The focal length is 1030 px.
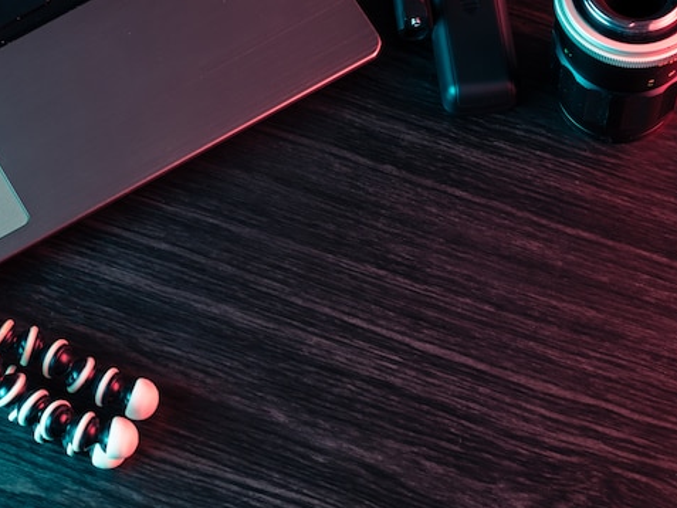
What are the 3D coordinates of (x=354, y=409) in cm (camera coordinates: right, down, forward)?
(1, 9, 60)

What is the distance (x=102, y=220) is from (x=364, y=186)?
0.17 meters

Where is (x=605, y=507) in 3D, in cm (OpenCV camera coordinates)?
(15, 14, 58)

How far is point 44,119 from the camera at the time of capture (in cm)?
65

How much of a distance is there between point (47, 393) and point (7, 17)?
24 centimetres

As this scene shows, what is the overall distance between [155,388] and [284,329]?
0.27 ft

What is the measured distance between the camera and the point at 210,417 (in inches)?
24.1

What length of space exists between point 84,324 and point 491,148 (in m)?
0.27

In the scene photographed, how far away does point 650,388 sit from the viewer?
0.59 metres

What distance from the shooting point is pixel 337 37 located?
0.65 metres

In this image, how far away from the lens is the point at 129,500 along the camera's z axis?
603mm

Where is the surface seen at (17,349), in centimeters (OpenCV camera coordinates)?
(-19, 6, 61)

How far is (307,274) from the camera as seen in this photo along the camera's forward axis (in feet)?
2.07

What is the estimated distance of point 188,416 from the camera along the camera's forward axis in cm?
61

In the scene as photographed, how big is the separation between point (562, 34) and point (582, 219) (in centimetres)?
12

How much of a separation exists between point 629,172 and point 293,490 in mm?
277

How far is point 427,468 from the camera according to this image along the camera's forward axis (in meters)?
0.59

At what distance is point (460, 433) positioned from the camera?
1.95 ft
